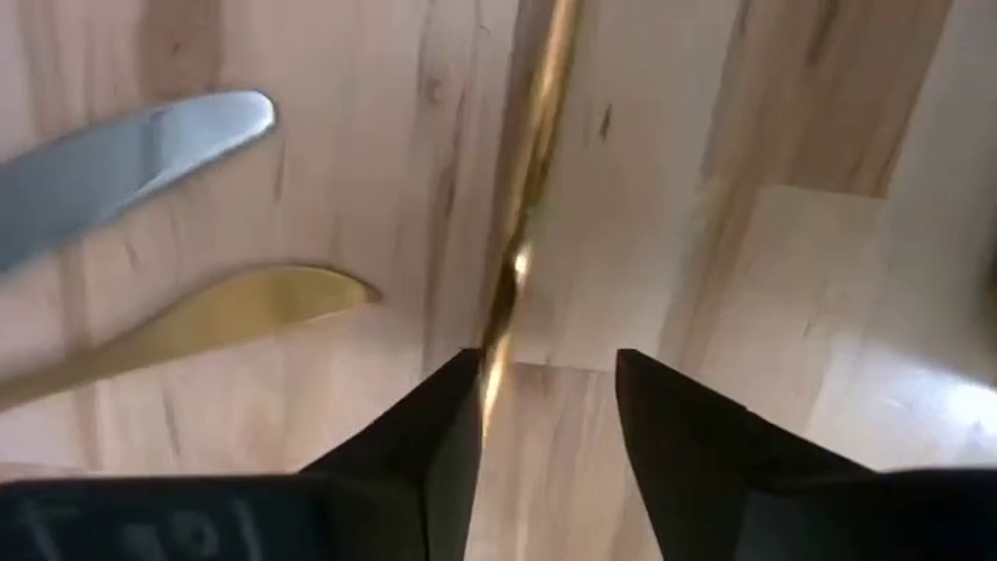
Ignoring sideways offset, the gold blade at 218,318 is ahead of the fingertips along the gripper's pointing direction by 0.007 m.
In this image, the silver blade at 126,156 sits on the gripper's left.
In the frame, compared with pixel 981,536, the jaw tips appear higher.
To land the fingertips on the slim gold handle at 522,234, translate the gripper 0.007 m left, 0.026 m up and 0.012 m forward.
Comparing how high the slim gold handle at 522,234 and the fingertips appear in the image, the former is higher.
